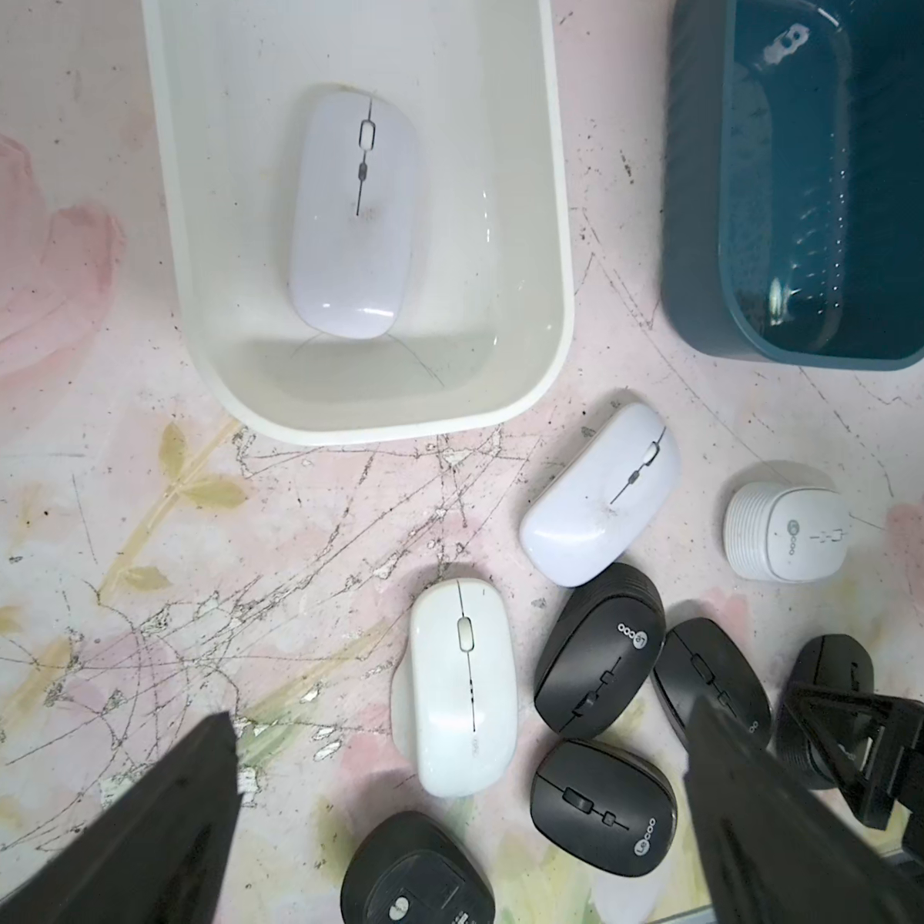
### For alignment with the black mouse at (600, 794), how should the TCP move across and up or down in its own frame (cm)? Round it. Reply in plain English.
Aligning the claw with the black mouse at (600, 794) in the gripper's own frame takes 8 cm right and 21 cm down.

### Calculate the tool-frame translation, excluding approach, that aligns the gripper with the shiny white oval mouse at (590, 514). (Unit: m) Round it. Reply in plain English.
To line the gripper up with the shiny white oval mouse at (590, 514) in its own frame, it should move 0.07 m right and 0.07 m down.

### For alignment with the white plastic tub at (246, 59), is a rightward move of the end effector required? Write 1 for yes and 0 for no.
0

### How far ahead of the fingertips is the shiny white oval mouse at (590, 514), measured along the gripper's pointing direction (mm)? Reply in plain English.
Depth-wise, along the approach, the shiny white oval mouse at (590, 514) lies in front of the fingers by 179 mm.

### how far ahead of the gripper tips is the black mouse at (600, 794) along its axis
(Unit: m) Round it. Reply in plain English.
The gripper's remaining advance to be level with the black mouse at (600, 794) is 0.12 m.

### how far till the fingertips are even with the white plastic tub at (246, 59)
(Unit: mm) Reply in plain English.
The axial distance from the jaws to the white plastic tub at (246, 59) is 245 mm.

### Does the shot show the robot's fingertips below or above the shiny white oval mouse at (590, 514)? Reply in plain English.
The robot's fingertips appear below the shiny white oval mouse at (590, 514) in the shot.

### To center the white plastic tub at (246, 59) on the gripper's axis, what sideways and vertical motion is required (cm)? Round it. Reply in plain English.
To line the gripper up with the white plastic tub at (246, 59) in its own frame, it should move 11 cm left and 13 cm up.

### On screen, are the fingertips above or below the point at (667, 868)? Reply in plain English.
In the photo, the fingertips are above the point at (667, 868).

